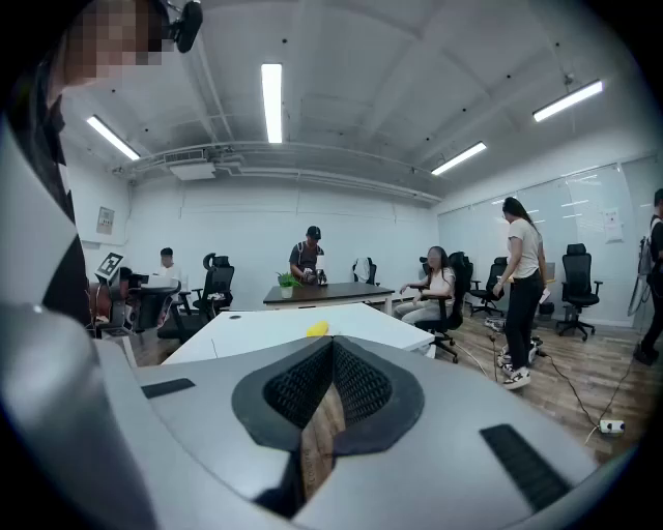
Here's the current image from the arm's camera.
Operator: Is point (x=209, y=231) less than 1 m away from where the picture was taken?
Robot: no
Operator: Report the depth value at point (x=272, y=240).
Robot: about 3.23 m
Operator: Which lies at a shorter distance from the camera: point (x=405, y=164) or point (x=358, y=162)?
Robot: point (x=405, y=164)
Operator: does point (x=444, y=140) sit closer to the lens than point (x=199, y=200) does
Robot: yes
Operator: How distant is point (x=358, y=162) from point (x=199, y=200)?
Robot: about 3.92 m
